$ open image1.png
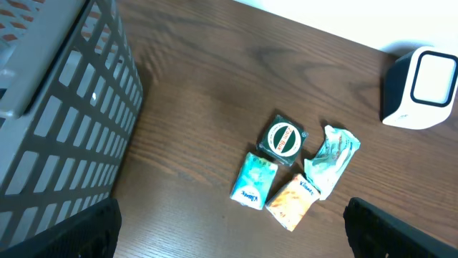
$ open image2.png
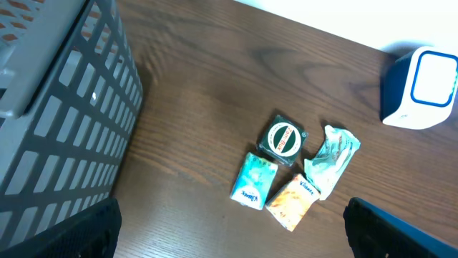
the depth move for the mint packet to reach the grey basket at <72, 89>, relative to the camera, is closer
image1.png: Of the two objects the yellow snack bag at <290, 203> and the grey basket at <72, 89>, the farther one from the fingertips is the yellow snack bag.
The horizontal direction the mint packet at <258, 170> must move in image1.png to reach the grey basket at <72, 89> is left.
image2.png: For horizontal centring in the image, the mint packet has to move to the left.
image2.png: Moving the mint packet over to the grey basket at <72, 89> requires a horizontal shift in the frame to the left.
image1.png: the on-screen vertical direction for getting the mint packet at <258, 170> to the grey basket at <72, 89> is up
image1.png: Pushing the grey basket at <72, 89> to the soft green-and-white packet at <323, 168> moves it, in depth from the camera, farther
